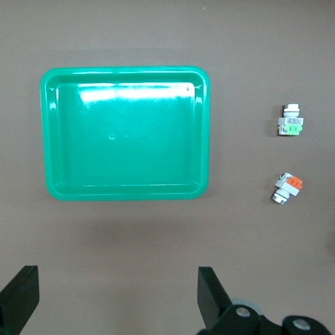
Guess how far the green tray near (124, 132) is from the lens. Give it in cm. 56.4 cm.
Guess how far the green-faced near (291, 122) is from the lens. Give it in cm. 53.7 cm.
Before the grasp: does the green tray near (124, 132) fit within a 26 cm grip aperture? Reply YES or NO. NO.
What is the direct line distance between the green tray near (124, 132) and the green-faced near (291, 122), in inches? 13.2 in.
